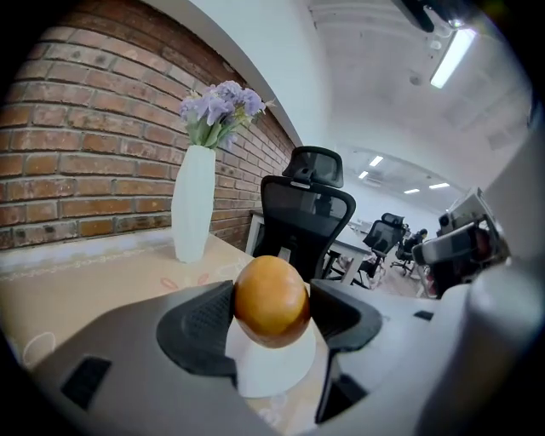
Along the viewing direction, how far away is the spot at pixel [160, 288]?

I'd estimate 5.5 inches.

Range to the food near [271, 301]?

Around 2.7 inches.

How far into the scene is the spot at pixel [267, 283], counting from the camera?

Somewhere near 3.0 inches.

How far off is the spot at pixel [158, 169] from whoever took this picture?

The spot at pixel [158, 169] sits about 13.5 inches away.

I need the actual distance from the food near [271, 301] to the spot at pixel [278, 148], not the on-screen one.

Estimated: 44.9 inches.

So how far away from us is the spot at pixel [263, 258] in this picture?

It's roughly 3.8 inches from the lens.

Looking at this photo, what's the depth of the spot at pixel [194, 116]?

Roughly 5.9 inches.

